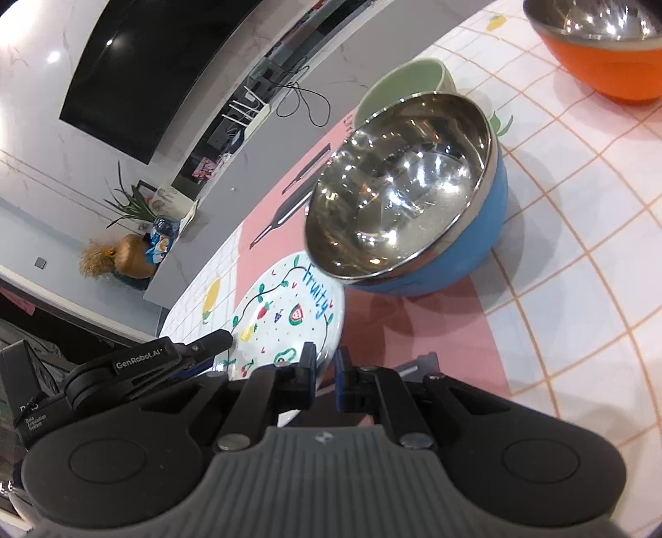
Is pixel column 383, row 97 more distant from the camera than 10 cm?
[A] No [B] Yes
B
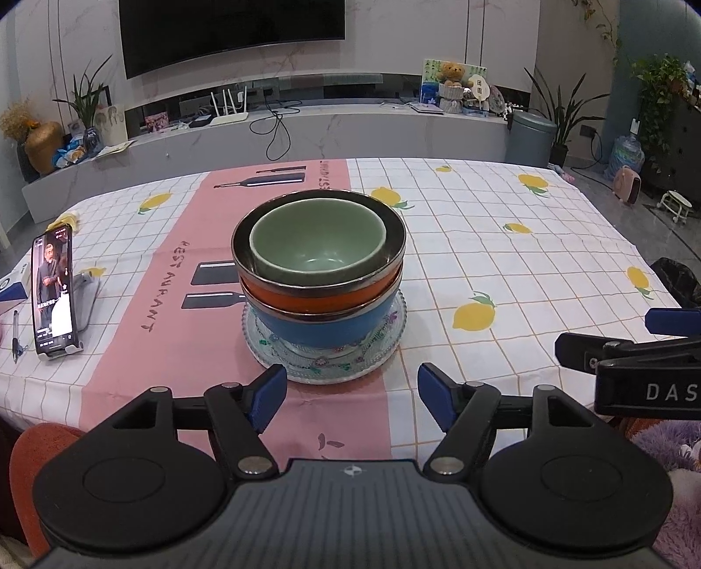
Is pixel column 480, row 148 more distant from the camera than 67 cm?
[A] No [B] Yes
B
